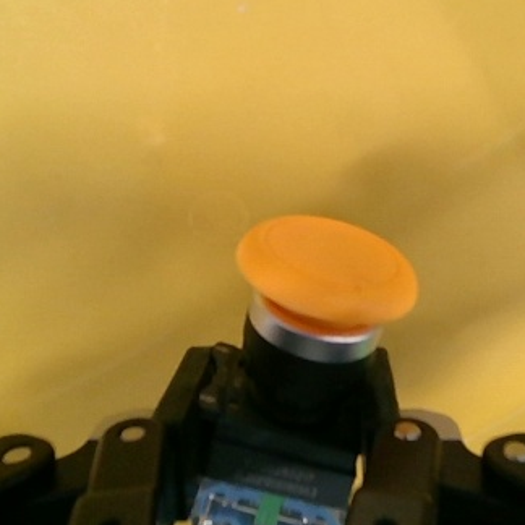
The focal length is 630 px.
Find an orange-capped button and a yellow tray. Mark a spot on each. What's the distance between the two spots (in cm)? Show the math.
Orange-capped button: pixel (326, 269), depth ≈ 13.4 cm
Yellow tray: pixel (117, 23), depth ≈ 15.2 cm
Gap in the image plane ≈ 7.6 cm
Depth gap = 15.2 - 13.4 = 1.8 cm
Distance = sqrt(gap in the image plane^2 + depth gap^2) = sqrt(7.6^2 + 1.8^2) = 7.8 cm
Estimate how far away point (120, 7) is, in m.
0.151
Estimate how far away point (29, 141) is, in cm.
16.1
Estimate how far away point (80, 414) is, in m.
0.192
